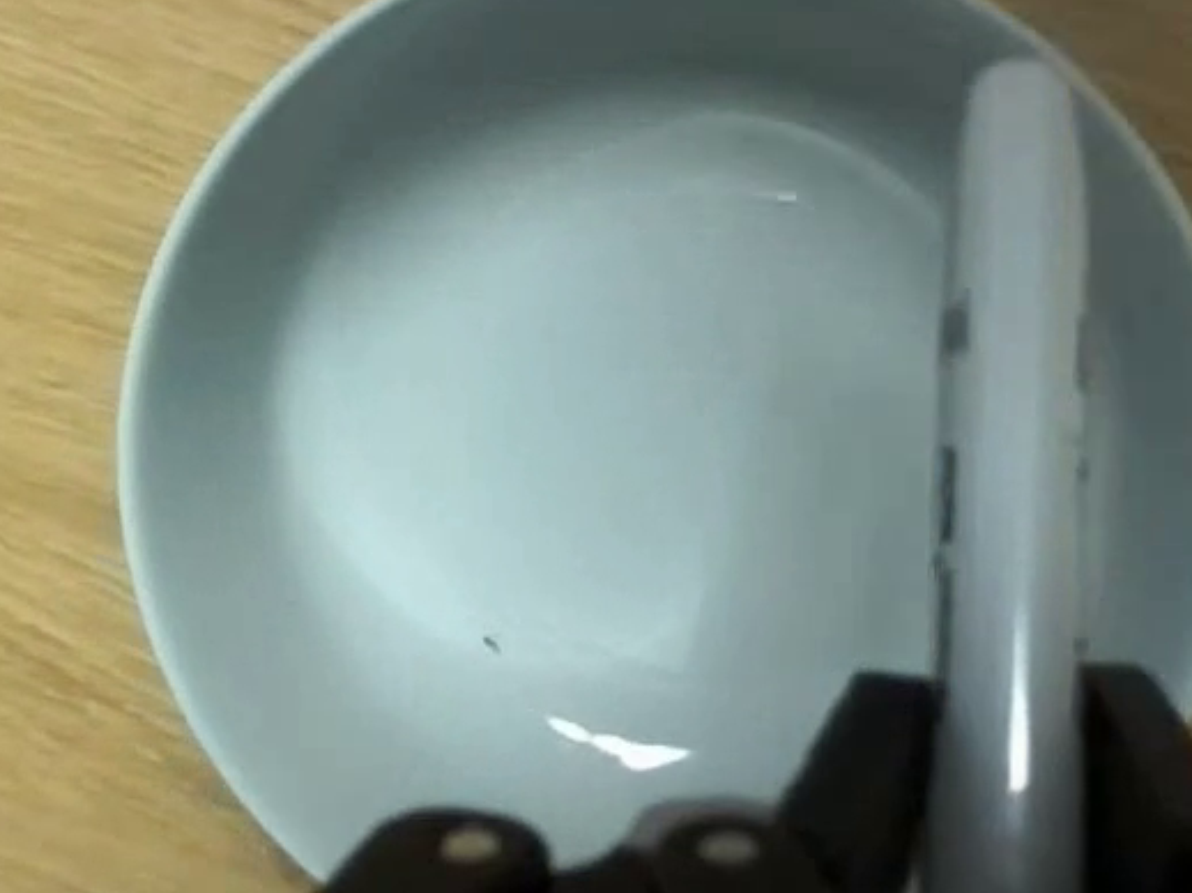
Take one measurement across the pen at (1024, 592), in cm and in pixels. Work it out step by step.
Physical size ≈ 1.3 cm
Opposite edges: (938, 591), (1078, 593)
Size in the image = √((1078 − 938)² + (593 − 591)²) = 140 px
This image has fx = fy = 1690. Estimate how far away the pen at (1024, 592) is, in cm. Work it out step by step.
Depth = focal length × physical size / size in the image = 1690 × 1.3 / 140 = 15.7 cm
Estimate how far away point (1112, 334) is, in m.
0.275
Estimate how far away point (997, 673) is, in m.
0.156
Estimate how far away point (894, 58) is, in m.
0.276
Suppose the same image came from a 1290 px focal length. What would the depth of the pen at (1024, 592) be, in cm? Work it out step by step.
Depth = focal length × physical size / size in the image = 1290 × 1.3 / 140 = 12.0 cm
